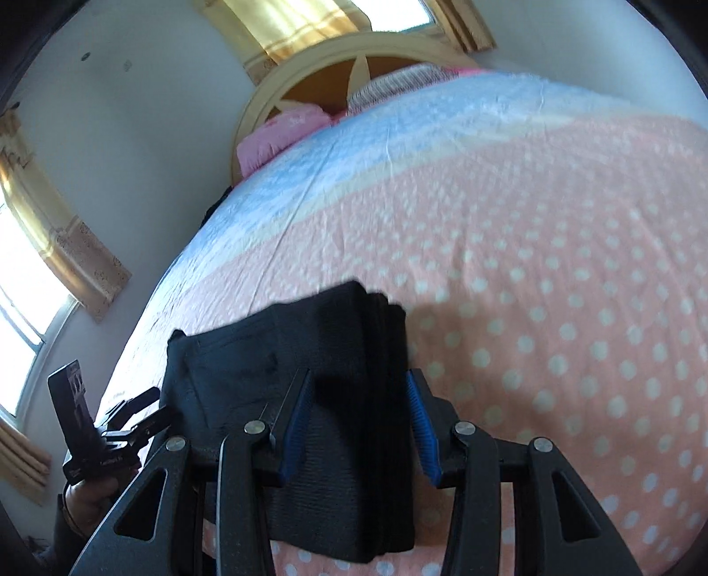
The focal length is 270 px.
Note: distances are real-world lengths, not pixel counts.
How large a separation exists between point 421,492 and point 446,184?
0.900 ft

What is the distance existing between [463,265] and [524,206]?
0.082 meters

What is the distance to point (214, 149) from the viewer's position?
1627mm

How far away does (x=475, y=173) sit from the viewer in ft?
0.814

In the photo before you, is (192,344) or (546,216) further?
(192,344)

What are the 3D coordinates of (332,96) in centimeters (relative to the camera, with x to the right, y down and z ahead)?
(-15.4, -131.6, 135.2)

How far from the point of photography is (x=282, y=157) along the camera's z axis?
109.7cm

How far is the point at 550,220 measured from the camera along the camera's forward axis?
15.1 centimetres

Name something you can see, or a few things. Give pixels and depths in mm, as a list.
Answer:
- pants [345, 336]: 137 mm

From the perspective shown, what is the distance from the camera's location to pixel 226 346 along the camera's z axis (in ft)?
0.633

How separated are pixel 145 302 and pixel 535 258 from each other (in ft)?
6.310

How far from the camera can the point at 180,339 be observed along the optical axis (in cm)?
23.7

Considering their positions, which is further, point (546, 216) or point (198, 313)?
point (198, 313)

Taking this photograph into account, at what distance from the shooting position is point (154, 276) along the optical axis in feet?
4.855

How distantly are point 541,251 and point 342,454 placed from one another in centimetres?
16.2

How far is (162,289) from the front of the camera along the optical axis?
2.394 feet

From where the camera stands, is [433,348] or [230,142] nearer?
[433,348]

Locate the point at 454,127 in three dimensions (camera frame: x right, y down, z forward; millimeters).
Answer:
(178, -322, 395)
